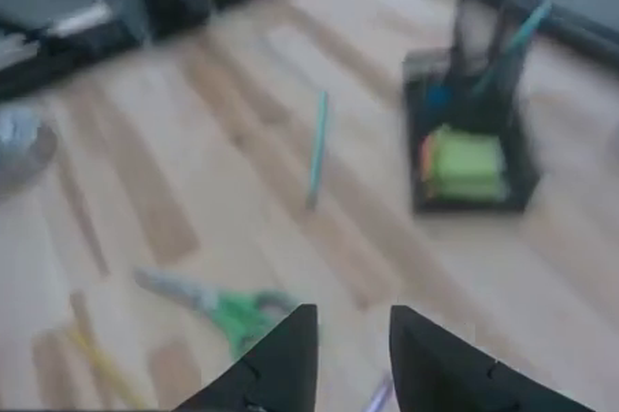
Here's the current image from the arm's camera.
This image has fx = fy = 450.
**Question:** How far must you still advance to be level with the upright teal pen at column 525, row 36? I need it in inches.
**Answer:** About 13.1 in along the axis.

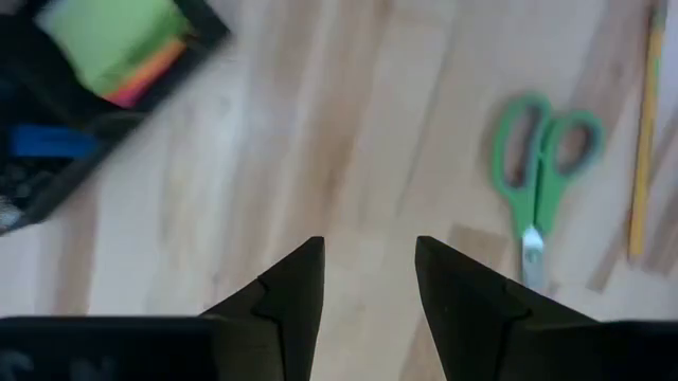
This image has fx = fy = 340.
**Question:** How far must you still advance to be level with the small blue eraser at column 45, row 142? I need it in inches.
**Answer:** About 5.0 in along the axis.

